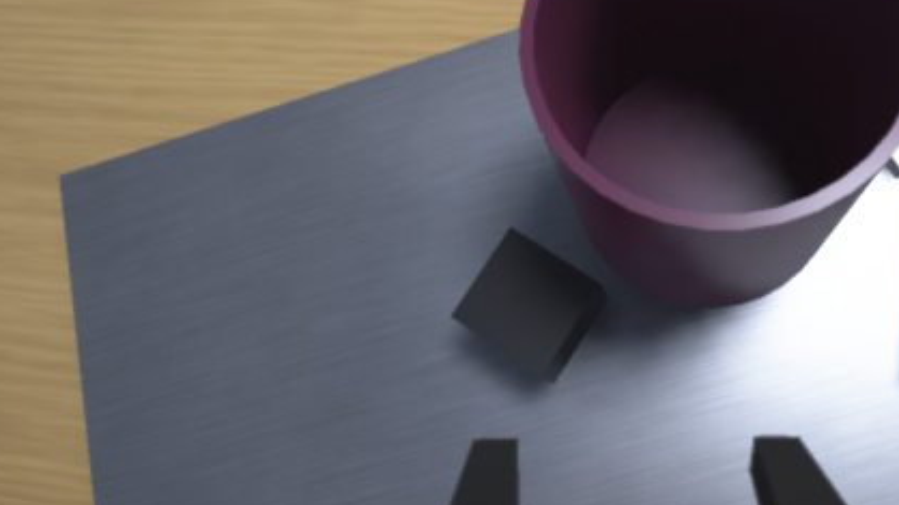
How far to the left or right of where the gripper is pointing is the mug?
[A] 2.1 in right
[B] 2.1 in left
[A] 2.1 in right
Tool tip moves 3 in along its heading. Still short of the cube near column 532, row 306 afterwards?
[A] Yes
[B] No
[A] Yes
how far is the mug in front of gripper along the direction its pointing
[A] 8.2 in
[B] 15.1 in
[C] 4.5 in
[A] 8.2 in
Project the fingertip-to-point column 52, row 136 vector onto the approach axis: how long is it?
[A] 5.4 in
[B] 27.1 in
[C] 15.9 in
[D] 9.3 in
[D] 9.3 in
